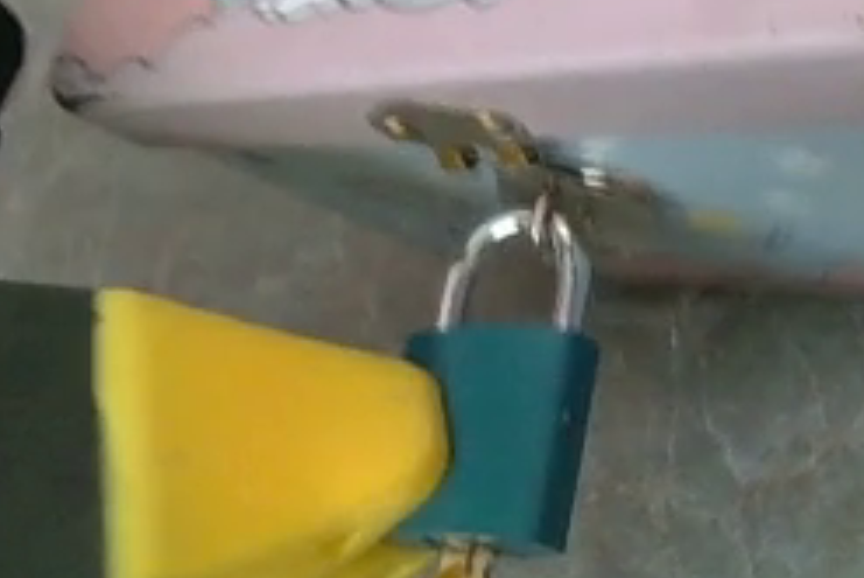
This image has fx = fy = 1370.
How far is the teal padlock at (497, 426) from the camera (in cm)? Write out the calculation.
Physical size ≈ 3.8 cm
Endpoints: (493, 547), (506, 211)
Size in the image = √((506 - 493)² + (547 - 211)²) = 336 px
Distance from the camera = focal length × physical size / size in the image = 1370 × 3.8 / 336 = 15.5 cm
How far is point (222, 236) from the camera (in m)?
0.34
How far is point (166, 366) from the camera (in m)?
0.14
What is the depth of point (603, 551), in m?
0.23
